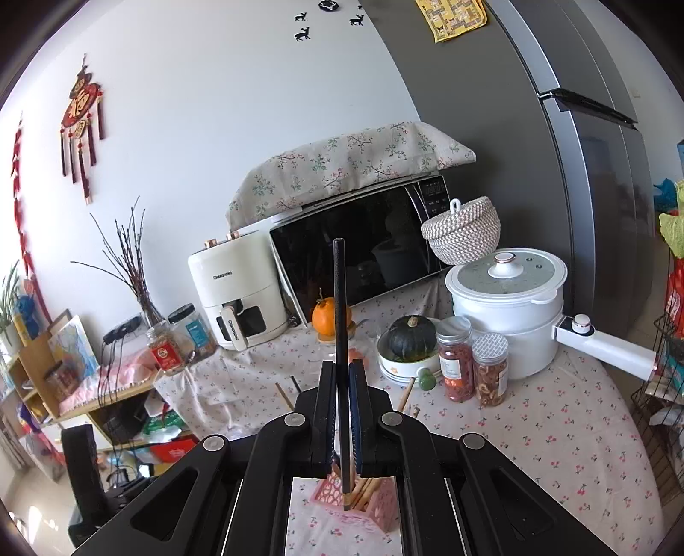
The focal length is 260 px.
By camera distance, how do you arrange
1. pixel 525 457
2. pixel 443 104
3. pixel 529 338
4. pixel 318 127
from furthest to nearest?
pixel 318 127, pixel 443 104, pixel 529 338, pixel 525 457

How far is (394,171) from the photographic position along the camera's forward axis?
1.748ft

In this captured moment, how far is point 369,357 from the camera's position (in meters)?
0.58

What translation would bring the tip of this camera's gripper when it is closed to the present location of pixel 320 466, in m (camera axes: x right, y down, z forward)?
(-0.008, 0.010, -0.065)

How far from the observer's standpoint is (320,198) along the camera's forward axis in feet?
1.72

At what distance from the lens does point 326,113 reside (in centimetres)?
75.4

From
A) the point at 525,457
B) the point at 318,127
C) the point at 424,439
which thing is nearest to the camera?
the point at 424,439

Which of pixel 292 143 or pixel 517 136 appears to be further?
pixel 292 143

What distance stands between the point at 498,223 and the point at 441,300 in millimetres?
315

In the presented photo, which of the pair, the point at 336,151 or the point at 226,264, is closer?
the point at 336,151

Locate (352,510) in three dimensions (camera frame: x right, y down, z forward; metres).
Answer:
(0.009, 0.222, 0.215)

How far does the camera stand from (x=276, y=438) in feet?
0.22

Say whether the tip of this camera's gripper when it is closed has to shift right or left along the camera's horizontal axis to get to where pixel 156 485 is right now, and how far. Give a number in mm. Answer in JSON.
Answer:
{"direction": "left", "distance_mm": 51}

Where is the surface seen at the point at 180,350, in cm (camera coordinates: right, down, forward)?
(-48.5, 14.7, 66.1)

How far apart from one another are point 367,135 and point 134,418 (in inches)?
49.30

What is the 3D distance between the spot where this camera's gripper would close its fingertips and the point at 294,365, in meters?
0.60

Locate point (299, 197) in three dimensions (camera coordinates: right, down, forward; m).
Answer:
(-0.093, -0.212, 0.506)

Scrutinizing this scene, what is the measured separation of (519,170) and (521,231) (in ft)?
0.57

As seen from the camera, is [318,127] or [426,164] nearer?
[426,164]

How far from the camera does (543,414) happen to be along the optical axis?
0.30m

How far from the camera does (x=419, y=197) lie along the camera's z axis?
570 millimetres

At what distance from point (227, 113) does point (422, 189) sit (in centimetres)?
72.1

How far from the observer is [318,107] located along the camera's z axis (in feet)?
2.43

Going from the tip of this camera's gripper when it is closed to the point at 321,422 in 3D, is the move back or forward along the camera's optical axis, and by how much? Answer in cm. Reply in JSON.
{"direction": "back", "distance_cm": 5.1}

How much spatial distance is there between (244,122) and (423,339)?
87.8 cm

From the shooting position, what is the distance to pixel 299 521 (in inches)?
11.37

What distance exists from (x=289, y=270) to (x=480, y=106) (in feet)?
2.21
